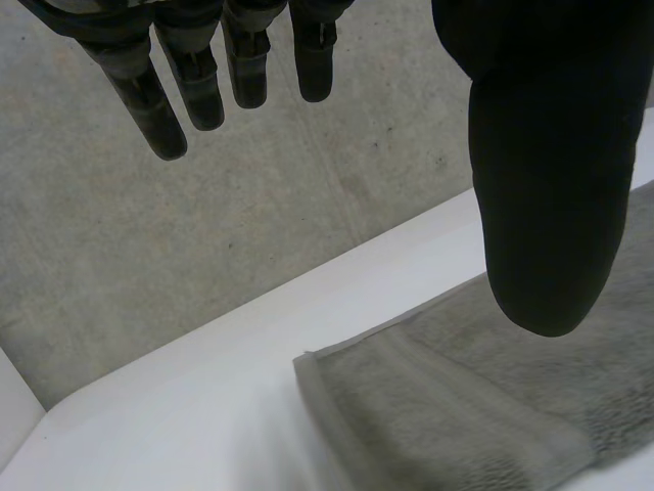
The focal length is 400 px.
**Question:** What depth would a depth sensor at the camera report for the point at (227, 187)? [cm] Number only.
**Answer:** 65.3

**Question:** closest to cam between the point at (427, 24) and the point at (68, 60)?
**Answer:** point at (68, 60)

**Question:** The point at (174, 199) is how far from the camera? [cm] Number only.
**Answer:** 63.1

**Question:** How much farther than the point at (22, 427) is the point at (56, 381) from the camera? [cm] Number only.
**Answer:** 8.3

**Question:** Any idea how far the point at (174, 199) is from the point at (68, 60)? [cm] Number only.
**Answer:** 23.8

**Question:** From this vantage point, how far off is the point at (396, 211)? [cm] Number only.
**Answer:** 74.8

